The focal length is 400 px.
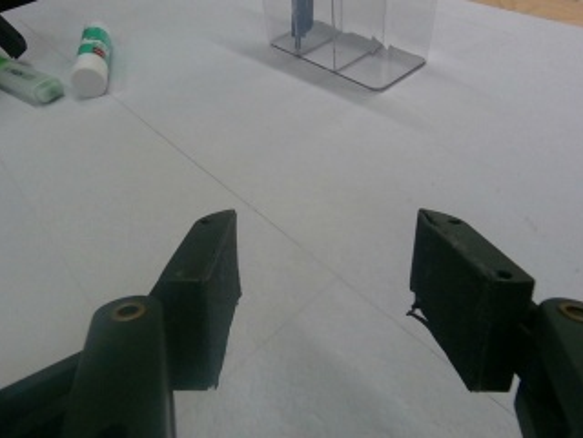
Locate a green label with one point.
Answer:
[92, 61]

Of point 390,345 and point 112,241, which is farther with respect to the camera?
point 112,241

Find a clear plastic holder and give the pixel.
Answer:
[352,37]

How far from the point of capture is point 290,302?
0.18m

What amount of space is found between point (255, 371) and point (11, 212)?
0.18 meters

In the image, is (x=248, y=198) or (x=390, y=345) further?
(x=248, y=198)

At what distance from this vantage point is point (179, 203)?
0.742 feet

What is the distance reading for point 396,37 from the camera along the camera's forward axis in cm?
25.5

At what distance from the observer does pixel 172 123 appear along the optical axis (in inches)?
11.05

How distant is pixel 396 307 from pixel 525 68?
0.22m

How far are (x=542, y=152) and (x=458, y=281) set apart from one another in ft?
0.61

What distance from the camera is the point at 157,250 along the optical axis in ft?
0.67

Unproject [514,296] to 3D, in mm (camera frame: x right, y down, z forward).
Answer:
(40, 14, 70)

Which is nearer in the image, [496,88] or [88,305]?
[88,305]

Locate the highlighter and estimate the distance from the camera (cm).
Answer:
(19,77), 32.5 cm

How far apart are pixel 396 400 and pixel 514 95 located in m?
0.22

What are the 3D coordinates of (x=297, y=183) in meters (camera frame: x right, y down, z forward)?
(0.004, -0.020, 0.227)

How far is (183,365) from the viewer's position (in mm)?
74

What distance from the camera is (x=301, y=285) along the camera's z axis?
0.18 meters

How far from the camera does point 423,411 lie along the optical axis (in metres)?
0.14
